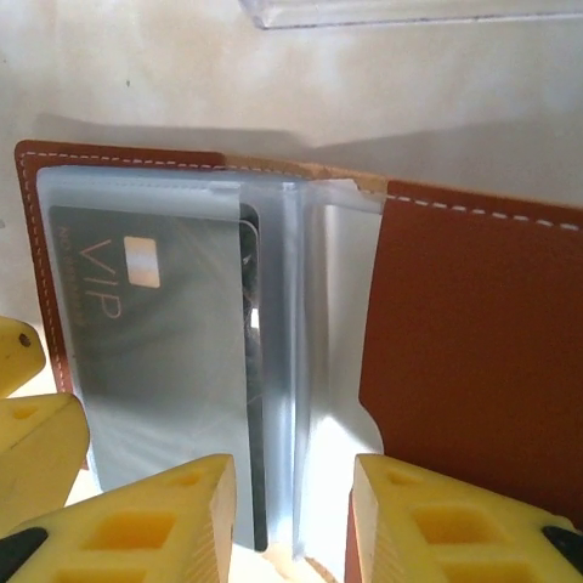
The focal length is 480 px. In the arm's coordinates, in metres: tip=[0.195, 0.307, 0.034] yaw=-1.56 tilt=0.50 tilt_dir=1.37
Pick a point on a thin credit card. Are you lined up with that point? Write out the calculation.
Thin credit card: at (158, 290)
Where the gripper would land: (333, 426)
Offset right in the image ~ -0.039 m
Offset up in the image ~ 0.029 m
Image right, in the arm's axes = (cos(yaw), sin(yaw)) = (cos(-1.56), sin(-1.56)) = (0.011, -1.000)
Image up, in the arm's axes = (-sin(yaw), cos(yaw)) = (1.000, 0.011)
Move = offset right * image right + offset up * image up = -0.039 * (0.011, -1.000) + 0.029 * (1.000, 0.011) = (0.029, 0.039) m
Goal = tip + move = (0.195, 0.307) + (0.029, 0.039) = (0.224, 0.346) m
Distance to move = sqrt(0.029**2 + 0.039**2) = 0.049 m
Lined up (within 0.02 m)? 0.049 >= 0.02, so no
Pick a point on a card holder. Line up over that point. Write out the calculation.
Card holder: at (522, 373)
Where the gripper would land: (333, 426)
Offset right in the image ~ 0.036 m
Offset up in the image ~ 0.028 m
Image right, in the arm's axes = (cos(yaw), sin(yaw)) = (cos(-1.56), sin(-1.56)) = (0.011, -1.000)
Image up, in the arm's axes = (-sin(yaw), cos(yaw)) = (1.000, 0.011)
Move = offset right * image right + offset up * image up = 0.036 * (0.011, -1.000) + 0.028 * (1.000, 0.011) = (0.028, -0.036) m
Goal = tip + move = (0.195, 0.307) + (0.028, -0.036) = (0.223, 0.271) m
Distance to move = sqrt(0.028**2 + (-0.036)**2) = 0.046 m
Lined up before the move (within 0.02 m)? 0.046 >= 0.02, so no
